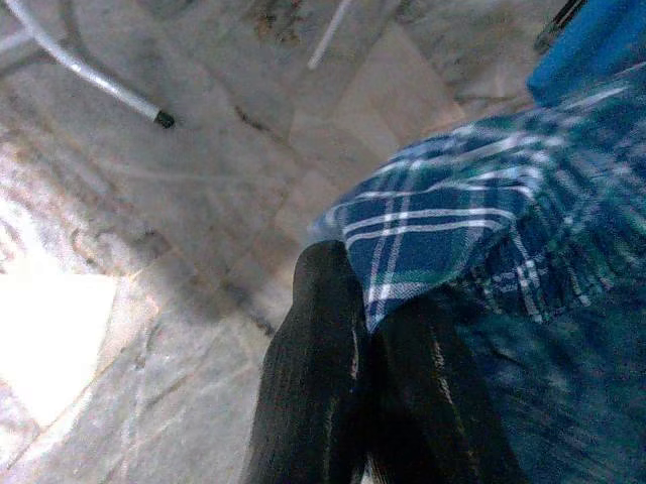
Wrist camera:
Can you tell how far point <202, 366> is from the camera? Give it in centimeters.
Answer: 66.3 cm from the camera.
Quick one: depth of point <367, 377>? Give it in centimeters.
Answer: Around 6.1 cm.
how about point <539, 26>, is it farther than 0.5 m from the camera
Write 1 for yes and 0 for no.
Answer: 1
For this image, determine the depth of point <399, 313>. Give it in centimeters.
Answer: 6.9 cm from the camera.
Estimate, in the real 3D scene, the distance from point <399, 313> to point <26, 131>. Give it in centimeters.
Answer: Just about 90.3 cm.
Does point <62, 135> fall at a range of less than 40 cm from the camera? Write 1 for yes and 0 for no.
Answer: 0
